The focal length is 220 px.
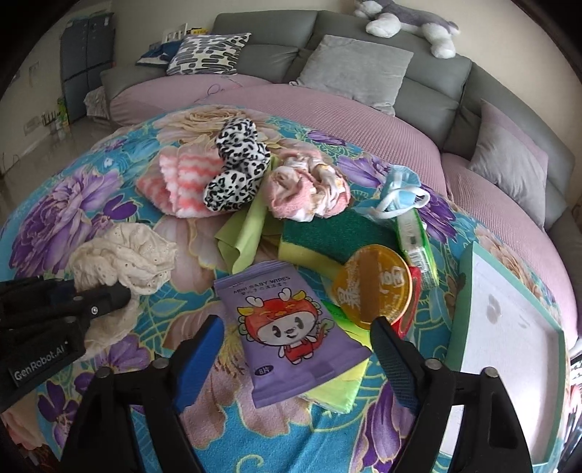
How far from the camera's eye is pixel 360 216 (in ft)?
0.617

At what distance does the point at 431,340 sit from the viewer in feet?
0.523

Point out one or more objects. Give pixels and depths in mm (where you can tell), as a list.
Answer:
- grey sofa [429, 84]
- green cloth [243, 233]: 154 mm
- green-yellow sponge [327, 239]: 163 mm
- green-framed white box [505, 312]
- pink striped towel [178, 181]: 170 mm
- purple baby wipes pack [287, 327]: 116 mm

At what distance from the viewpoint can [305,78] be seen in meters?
0.646

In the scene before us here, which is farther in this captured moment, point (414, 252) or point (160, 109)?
point (160, 109)

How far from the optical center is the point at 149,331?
0.128 metres

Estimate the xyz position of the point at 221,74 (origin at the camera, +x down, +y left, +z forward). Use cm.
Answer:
(-87.3, 34.9, 75.9)

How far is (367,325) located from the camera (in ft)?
0.414

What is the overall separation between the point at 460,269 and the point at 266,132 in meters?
0.341

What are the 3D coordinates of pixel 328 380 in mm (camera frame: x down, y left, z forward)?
(59, -16, 95)

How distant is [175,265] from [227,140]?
0.109m

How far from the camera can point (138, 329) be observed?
4.97 inches

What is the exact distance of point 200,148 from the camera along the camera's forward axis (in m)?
0.263

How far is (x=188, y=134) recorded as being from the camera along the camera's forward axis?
0.937 feet

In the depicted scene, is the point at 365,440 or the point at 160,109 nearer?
the point at 365,440

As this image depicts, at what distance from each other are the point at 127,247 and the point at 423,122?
0.987 meters

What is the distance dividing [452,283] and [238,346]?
22.3cm

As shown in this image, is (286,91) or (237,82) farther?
(237,82)
